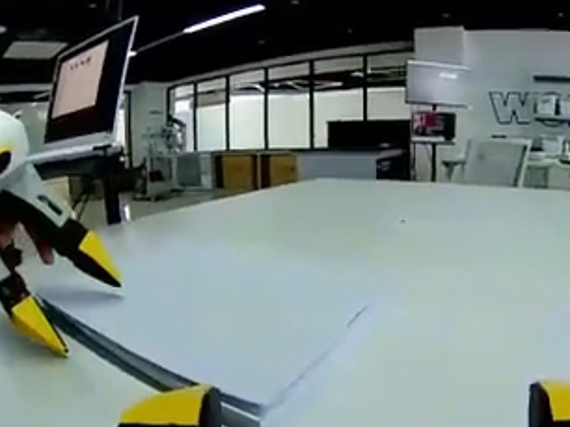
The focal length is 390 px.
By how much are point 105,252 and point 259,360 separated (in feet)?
0.57

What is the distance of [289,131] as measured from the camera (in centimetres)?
605.3

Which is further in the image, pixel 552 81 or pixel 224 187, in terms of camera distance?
pixel 224 187

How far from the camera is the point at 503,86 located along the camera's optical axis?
4.46 meters

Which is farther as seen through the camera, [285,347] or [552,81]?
[552,81]

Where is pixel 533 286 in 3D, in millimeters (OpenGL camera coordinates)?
(230, -69, -310)

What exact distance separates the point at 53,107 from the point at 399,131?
17.260 ft

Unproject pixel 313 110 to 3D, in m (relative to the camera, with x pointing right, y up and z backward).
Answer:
(0.410, 1.579, -5.919)

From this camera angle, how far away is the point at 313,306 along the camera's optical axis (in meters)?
0.29

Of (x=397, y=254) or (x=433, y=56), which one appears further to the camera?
(x=433, y=56)

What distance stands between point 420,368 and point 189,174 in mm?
6150

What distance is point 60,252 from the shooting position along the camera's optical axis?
0.957 ft

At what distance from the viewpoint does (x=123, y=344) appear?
0.760ft

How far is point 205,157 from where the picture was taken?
606.8 cm

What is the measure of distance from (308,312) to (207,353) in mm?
87

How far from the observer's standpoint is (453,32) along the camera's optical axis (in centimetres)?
468.6

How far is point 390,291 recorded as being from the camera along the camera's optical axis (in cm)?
33.8

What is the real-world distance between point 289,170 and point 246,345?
564.9 centimetres

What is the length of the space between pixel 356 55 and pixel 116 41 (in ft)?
18.18

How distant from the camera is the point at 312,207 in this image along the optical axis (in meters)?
0.81

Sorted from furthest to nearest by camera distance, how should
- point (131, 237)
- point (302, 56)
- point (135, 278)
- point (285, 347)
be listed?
point (302, 56)
point (131, 237)
point (135, 278)
point (285, 347)

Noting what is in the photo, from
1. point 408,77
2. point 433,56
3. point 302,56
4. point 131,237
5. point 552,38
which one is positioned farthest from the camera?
point 302,56

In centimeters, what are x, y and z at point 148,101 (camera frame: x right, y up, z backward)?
(-230.4, 179.0, -600.5)
